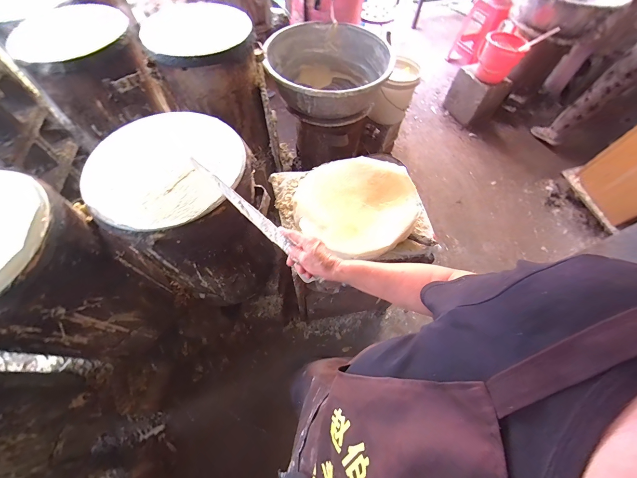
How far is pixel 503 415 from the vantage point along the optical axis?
0.603 ft

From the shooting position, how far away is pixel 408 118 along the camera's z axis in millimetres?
2013

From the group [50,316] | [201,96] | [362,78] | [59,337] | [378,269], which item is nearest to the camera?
[378,269]

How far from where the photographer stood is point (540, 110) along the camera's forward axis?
78.76 inches

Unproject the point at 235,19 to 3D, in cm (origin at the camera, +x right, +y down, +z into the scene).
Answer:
(-30.1, -80.0, 99.5)

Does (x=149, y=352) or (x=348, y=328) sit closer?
(x=149, y=352)

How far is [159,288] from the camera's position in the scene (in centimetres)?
101.2

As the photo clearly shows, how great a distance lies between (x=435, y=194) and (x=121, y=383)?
1.805 m

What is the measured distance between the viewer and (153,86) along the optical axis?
1.147 metres

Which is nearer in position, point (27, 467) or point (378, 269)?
point (378, 269)

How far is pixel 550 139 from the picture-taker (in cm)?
189.0

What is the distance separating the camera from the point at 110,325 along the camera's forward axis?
2.677ft

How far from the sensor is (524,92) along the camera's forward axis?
204.6cm

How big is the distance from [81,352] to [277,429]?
2.578ft

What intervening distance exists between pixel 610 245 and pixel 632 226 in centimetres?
11.3

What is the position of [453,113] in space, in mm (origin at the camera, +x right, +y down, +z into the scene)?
(1035, -961, 2093)

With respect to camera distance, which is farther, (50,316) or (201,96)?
(201,96)

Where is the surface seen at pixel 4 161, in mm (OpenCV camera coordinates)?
(-1204, -296, 1046)

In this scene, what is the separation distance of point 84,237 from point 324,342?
40.56 inches

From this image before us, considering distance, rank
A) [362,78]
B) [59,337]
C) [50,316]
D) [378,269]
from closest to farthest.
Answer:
[378,269]
[50,316]
[59,337]
[362,78]

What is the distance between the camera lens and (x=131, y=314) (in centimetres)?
86.8

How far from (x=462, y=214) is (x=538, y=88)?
54.93 inches

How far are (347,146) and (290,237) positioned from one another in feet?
3.597
